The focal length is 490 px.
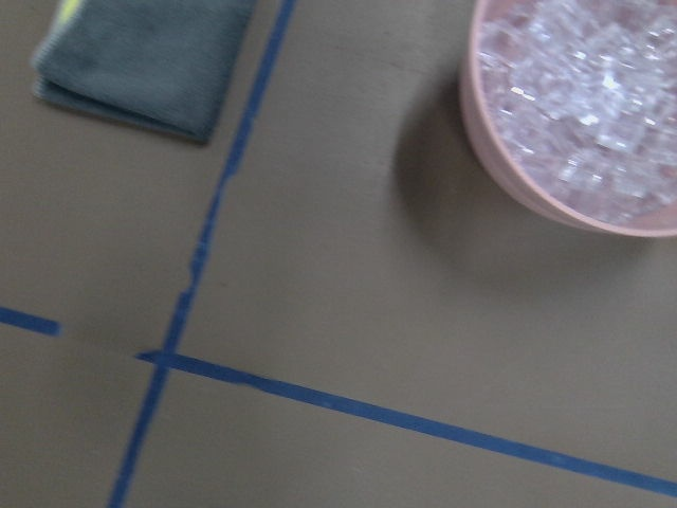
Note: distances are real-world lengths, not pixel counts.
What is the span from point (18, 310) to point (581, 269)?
0.383 metres

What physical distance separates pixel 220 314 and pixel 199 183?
0.089 metres

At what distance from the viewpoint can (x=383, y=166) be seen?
344 millimetres

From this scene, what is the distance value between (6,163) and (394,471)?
324 millimetres

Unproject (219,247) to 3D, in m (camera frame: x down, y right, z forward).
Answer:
(-0.004, -0.080, 0.326)

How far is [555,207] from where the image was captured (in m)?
0.278

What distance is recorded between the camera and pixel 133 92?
32.4cm

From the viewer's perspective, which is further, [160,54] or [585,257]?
[585,257]

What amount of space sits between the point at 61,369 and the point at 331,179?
21.3 centimetres

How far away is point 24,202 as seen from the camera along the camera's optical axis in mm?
312

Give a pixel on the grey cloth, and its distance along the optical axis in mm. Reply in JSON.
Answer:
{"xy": [148, 57], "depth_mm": 327}

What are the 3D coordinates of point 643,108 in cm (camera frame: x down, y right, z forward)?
(-9.9, 20.8, 33.4)

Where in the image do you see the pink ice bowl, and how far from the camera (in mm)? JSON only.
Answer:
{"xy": [578, 101], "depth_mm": 329}

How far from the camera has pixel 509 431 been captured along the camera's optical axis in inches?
13.54

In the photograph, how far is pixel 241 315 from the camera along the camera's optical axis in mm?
325

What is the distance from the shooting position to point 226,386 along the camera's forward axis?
1.051 feet

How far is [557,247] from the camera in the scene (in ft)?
1.174

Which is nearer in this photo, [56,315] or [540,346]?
[56,315]
